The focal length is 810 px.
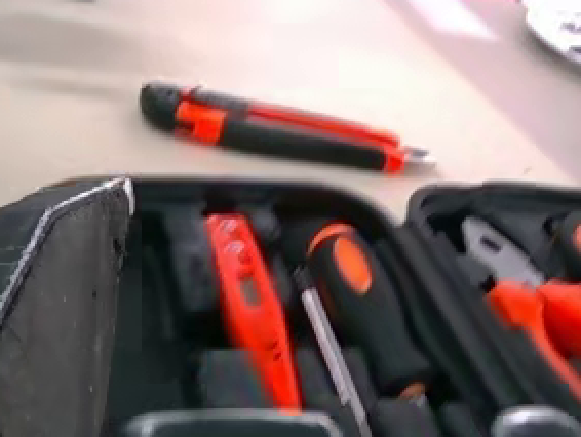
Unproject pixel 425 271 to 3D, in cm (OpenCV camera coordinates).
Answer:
(5.0, 1.9, 29.6)

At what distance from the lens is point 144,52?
0.482 m

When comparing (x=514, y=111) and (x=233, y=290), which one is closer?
(x=233, y=290)

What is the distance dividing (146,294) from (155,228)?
0.032m

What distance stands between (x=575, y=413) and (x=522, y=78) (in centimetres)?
39.4

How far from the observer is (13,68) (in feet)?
1.408

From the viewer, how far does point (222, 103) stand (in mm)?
411

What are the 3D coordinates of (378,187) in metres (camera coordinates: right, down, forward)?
(0.045, -0.017, 0.406)

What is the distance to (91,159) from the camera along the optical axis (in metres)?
0.374

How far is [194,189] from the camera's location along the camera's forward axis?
0.316 meters

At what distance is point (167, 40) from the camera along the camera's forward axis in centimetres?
50.5

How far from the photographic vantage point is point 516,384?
9.91 inches

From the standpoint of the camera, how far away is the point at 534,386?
25.2cm

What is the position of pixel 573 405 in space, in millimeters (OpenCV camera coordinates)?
(87, 57, 247)

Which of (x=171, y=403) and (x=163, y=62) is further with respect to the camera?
(x=163, y=62)

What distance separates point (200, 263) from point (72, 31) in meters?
0.255

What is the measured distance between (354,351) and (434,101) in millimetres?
290

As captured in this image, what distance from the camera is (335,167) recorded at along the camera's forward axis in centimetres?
41.7

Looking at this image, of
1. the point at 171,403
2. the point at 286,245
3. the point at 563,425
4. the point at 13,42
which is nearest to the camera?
the point at 563,425

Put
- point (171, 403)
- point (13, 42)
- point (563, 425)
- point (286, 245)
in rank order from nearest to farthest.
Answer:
1. point (563, 425)
2. point (171, 403)
3. point (286, 245)
4. point (13, 42)

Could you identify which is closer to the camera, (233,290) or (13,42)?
(233,290)

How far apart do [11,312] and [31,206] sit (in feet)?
0.058
